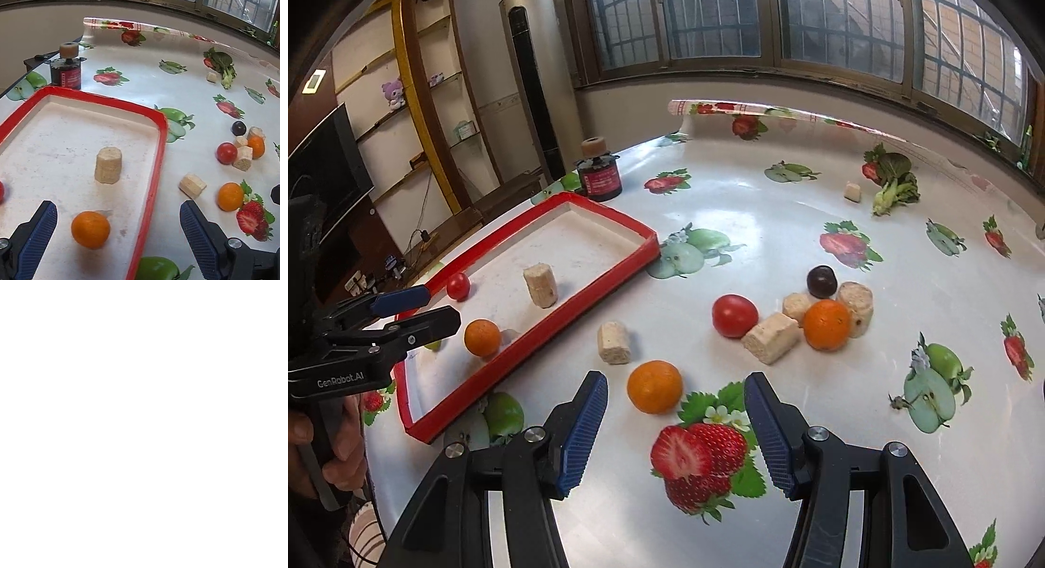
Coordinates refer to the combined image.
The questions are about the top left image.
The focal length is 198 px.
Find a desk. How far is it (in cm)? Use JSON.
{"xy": [160, 75], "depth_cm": 44.0}
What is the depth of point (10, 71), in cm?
153.4
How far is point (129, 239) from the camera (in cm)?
18.1
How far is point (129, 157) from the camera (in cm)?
25.3
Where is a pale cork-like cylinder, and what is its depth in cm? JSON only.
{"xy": [109, 165], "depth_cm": 20.5}
